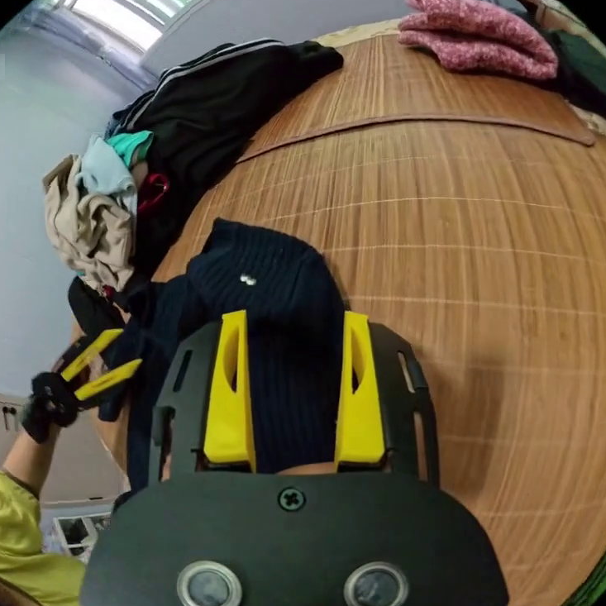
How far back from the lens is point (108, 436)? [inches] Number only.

17.8

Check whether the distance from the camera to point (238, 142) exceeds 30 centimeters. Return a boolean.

True

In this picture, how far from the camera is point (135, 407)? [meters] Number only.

0.378

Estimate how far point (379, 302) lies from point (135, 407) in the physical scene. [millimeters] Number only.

510

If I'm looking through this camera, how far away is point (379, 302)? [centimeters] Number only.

23.3

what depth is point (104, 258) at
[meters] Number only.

0.463

